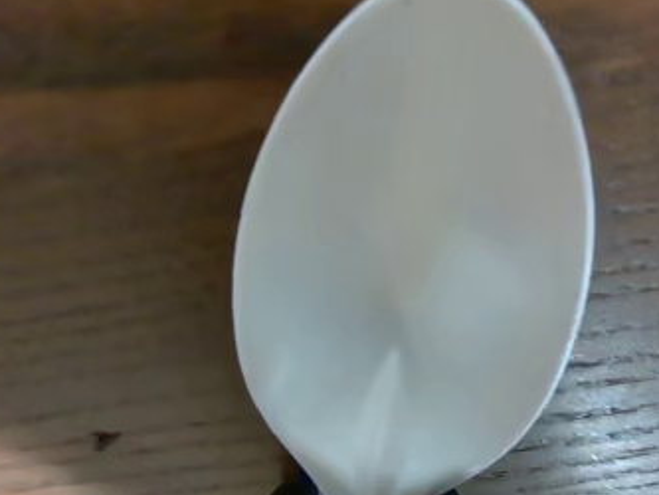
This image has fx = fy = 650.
I'd like the distance from the camera to the spot at (x=125, y=426). (Unit: cm) -> 9.1
what is distance of the spot at (x=586, y=458) to the camera
(Unit: cm) -> 8.9
Where in the image do you see the white plastic spoon, and how far from the camera (in cm)? -> (x=412, y=248), 7.8 centimeters
